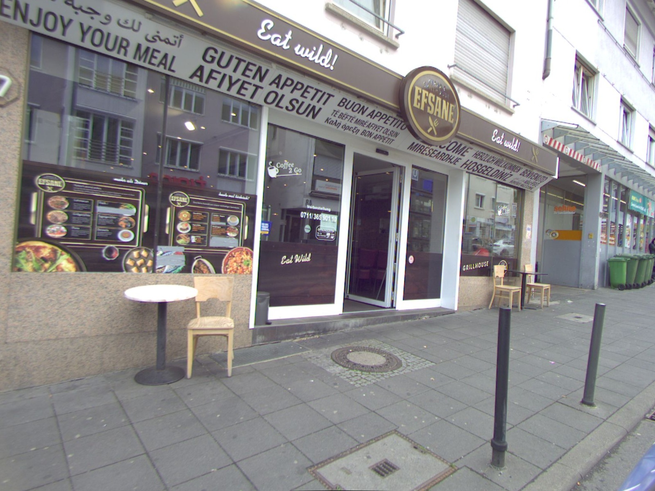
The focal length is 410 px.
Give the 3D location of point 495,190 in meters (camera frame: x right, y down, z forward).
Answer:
(3.89, -1.22, 9.29)

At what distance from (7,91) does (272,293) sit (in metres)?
3.14

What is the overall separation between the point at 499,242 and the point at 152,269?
7.66 meters

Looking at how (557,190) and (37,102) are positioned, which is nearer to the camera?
(37,102)

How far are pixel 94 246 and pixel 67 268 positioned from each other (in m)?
0.27

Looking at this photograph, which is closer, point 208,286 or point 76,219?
point 76,219

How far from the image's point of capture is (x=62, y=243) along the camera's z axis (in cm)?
347

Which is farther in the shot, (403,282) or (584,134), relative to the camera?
(584,134)

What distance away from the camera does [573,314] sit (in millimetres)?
7521

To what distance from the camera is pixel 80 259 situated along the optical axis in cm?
356

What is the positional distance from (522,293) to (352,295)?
152 inches

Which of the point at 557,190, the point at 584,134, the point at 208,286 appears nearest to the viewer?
the point at 208,286

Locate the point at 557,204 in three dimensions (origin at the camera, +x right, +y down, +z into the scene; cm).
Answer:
(732, -124, 1265)

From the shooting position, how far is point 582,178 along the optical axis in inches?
515

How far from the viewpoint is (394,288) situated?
6.72 m

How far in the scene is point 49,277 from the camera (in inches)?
135

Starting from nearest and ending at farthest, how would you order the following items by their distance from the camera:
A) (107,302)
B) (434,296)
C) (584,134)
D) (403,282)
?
(107,302) < (403,282) < (434,296) < (584,134)

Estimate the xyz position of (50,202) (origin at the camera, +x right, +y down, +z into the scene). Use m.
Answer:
(-2.29, -0.34, 3.44)

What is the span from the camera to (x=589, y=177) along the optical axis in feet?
39.3

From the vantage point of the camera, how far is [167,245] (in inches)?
160

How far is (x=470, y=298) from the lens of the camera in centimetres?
746

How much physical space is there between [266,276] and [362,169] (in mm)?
4571

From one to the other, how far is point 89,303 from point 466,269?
19.5 feet
